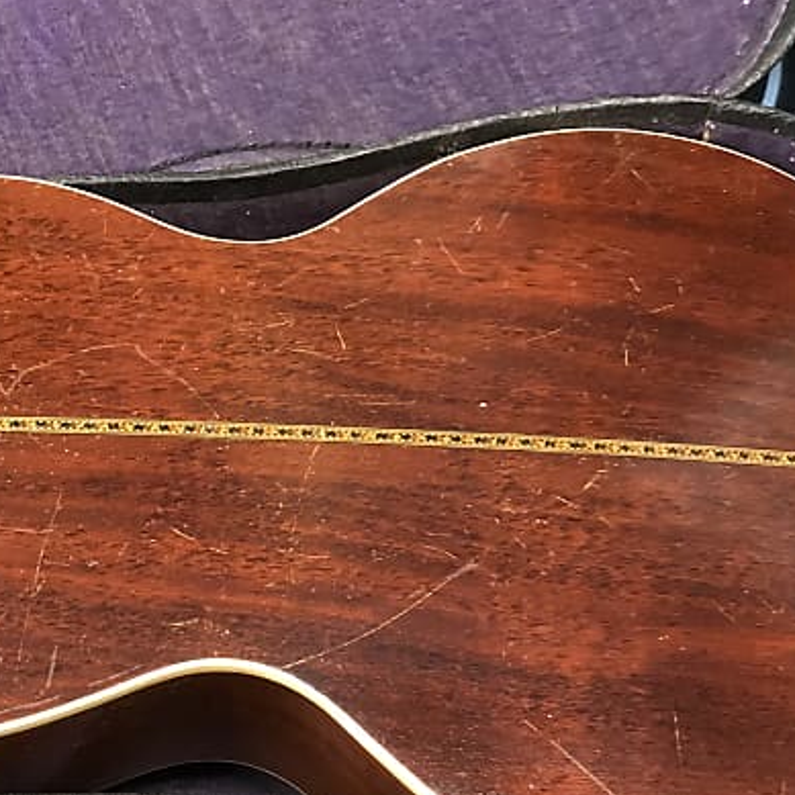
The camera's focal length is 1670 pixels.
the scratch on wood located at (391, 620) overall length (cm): 8.0
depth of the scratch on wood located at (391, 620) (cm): 60.7
